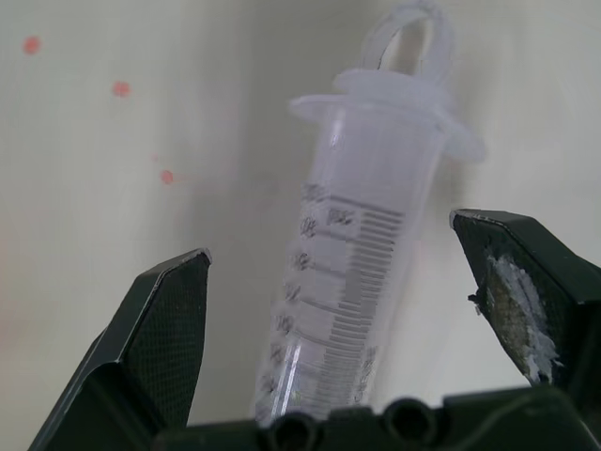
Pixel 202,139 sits 13.4 centimetres from the camera.
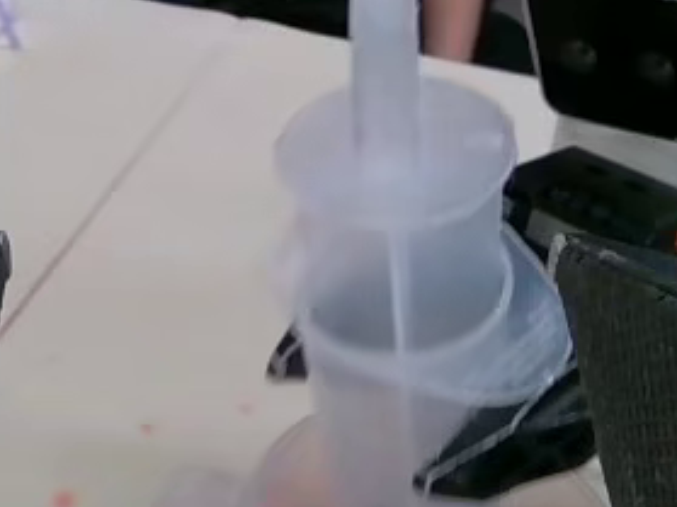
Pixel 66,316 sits 40.4 centimetres from the camera.
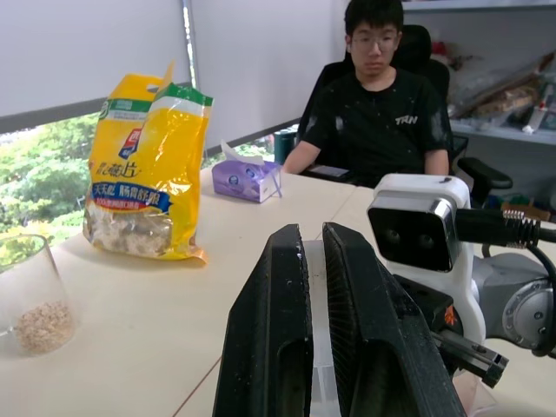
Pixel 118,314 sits 40.5 centimetres from the camera.
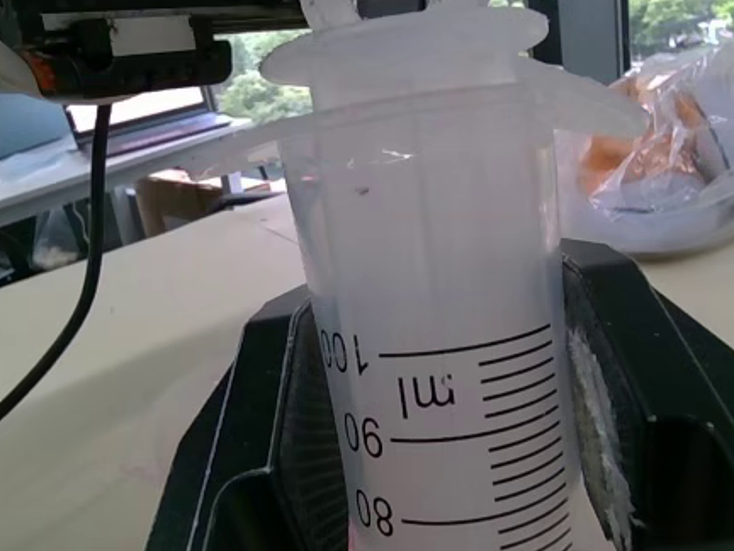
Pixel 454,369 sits 7.7 centimetres from the camera.
